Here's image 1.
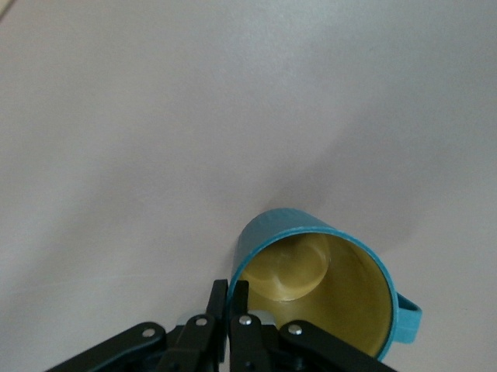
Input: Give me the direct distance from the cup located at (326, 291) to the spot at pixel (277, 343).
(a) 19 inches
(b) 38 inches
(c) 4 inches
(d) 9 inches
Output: c
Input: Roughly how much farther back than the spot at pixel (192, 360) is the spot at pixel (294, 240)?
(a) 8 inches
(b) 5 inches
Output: b
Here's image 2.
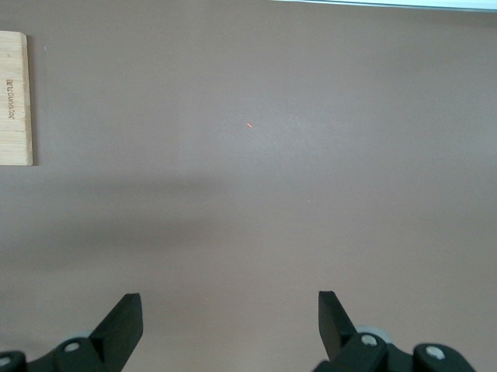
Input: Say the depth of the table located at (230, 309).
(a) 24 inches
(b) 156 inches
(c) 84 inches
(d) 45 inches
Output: a
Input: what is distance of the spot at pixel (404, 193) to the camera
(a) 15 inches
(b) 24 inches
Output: b
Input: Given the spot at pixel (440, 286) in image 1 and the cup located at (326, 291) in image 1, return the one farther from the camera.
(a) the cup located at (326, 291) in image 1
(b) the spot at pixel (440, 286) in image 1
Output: b
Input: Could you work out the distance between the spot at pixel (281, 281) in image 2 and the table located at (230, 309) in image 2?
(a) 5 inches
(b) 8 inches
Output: a
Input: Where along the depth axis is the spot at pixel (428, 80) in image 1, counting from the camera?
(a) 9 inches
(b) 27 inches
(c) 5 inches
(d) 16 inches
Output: a
